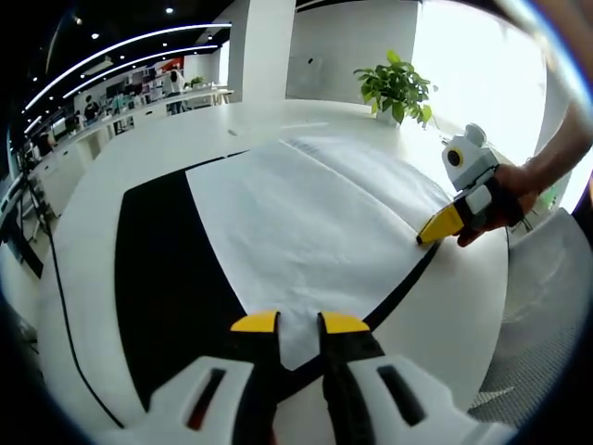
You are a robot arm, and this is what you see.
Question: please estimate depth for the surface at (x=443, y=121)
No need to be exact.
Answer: 160 centimetres.

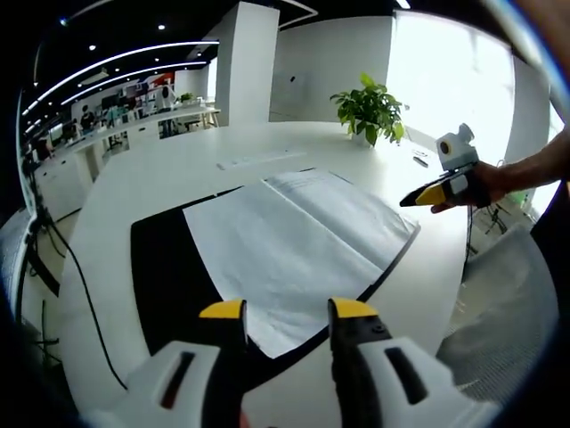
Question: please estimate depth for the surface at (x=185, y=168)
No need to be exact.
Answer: 46 centimetres.

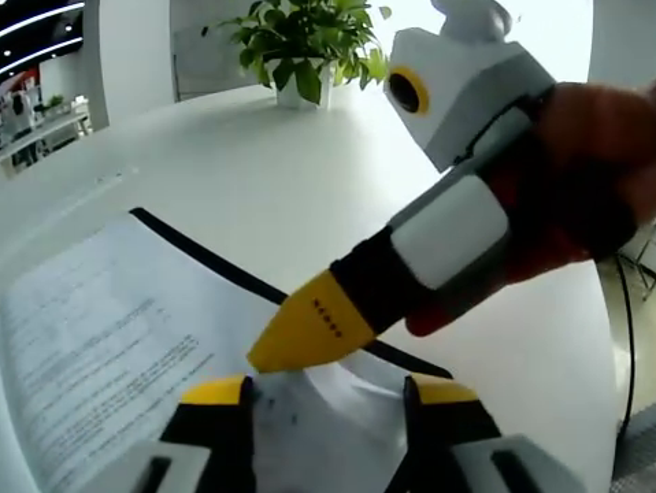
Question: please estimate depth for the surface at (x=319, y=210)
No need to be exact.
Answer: 26 centimetres.

